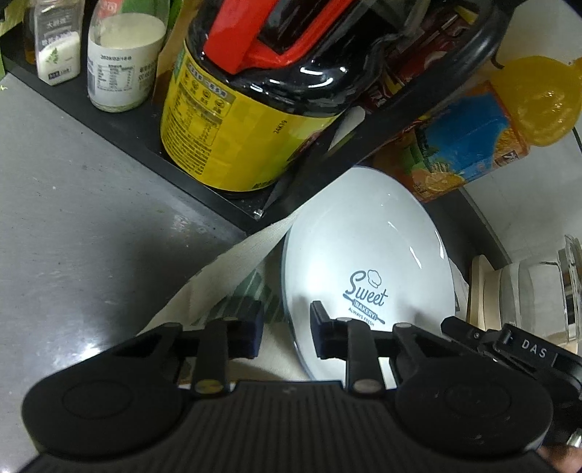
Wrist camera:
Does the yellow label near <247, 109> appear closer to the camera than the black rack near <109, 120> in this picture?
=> Yes.
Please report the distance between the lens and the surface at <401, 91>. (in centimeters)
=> 7.7
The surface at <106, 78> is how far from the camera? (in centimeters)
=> 12.0
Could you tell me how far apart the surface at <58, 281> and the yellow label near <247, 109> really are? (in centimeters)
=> 14.7
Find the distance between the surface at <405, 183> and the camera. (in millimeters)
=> 251
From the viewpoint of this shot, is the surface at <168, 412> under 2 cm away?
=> No.
